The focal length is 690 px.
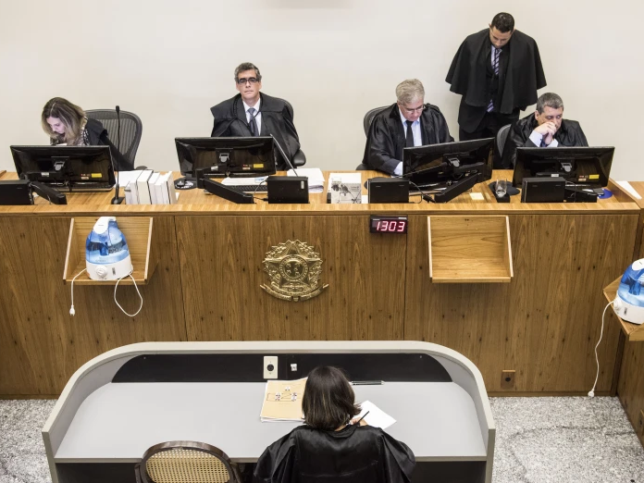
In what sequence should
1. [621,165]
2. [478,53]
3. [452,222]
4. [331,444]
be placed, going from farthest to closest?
[621,165] > [478,53] > [452,222] > [331,444]

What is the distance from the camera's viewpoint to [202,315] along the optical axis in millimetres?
3668

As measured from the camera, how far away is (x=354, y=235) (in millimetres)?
3464

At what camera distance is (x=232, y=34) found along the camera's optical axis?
6012mm

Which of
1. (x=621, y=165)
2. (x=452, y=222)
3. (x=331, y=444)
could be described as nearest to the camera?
(x=331, y=444)

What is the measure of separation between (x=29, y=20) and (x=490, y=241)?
15.2 ft

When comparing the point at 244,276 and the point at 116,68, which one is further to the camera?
the point at 116,68

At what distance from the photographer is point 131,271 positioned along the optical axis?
3.44 meters

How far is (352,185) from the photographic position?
3.64m

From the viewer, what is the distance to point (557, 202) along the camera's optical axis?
352 centimetres

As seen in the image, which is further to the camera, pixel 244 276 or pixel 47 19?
pixel 47 19

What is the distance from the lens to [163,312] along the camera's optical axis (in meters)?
3.66

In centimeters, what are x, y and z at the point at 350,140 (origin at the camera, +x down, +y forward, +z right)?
(-94, 644, 26)

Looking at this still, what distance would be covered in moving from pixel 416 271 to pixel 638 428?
4.44 ft

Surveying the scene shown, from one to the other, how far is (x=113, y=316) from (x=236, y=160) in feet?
3.76

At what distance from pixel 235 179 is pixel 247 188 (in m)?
0.19

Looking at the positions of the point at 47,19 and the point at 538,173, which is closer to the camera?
the point at 538,173

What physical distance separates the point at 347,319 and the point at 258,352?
103cm

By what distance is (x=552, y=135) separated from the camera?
471cm

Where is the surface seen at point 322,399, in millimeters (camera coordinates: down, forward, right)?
(498, 2188, 1)

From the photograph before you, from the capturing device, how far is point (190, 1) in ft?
19.4

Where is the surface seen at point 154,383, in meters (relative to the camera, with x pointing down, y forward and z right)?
(0.58, 2.82, -0.68)

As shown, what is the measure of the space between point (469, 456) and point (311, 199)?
1931 mm
